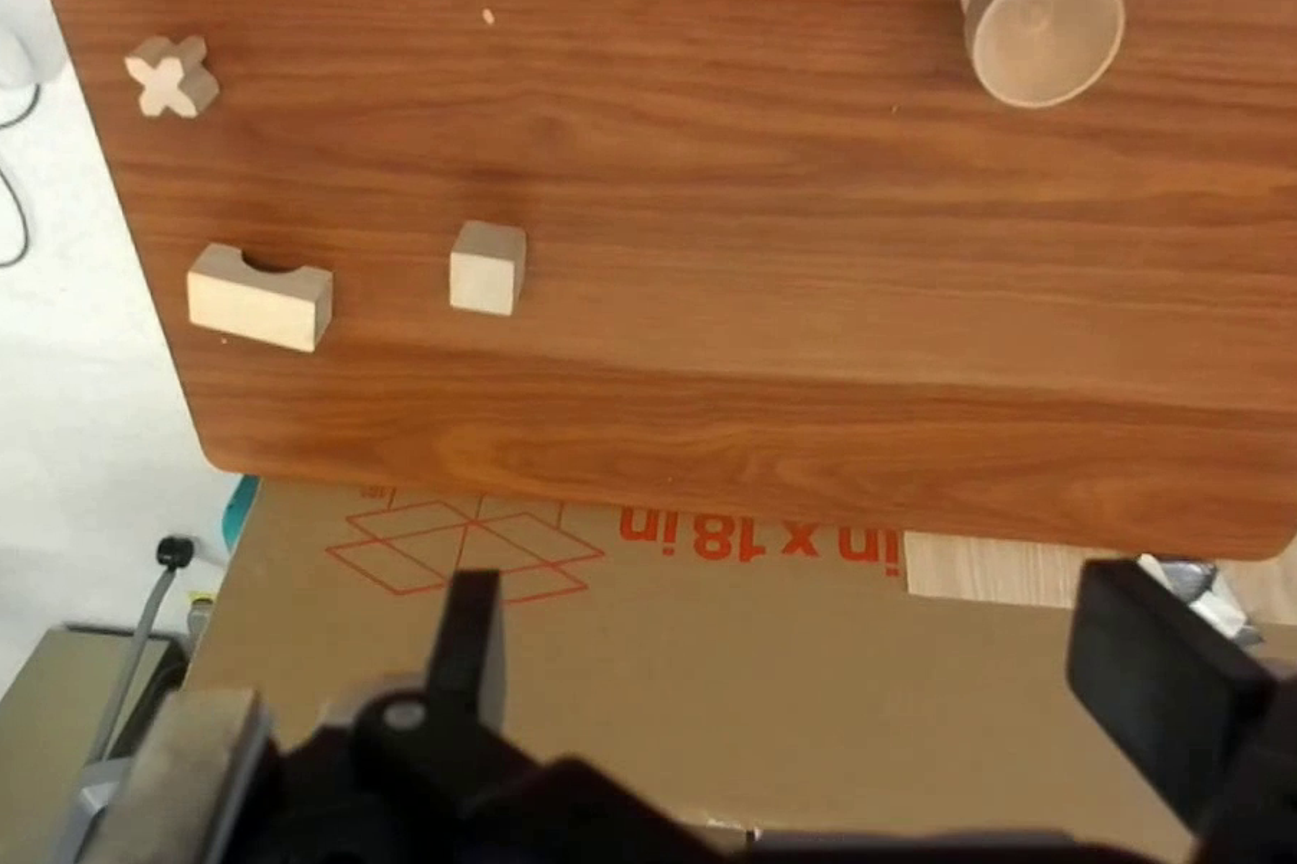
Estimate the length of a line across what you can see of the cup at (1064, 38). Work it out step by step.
Real span ≈ 4.9 cm
Opposite edges: (964, 38), (1122, 38)
Span in pixels = 1122 − 964 = 158 px
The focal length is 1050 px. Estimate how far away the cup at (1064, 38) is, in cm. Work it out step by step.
Depth = focal length × real span ÷ span in pixels = 1050 × 4.9 ÷ 158 = 32.6 cm
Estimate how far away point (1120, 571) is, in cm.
15.1
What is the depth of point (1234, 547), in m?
0.56
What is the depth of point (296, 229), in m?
0.51
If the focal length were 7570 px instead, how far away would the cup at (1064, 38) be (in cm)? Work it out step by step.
Depth = focal length × real span ÷ span in pixels = 7570 × 4.9 ÷ 158 = 234.8 cm
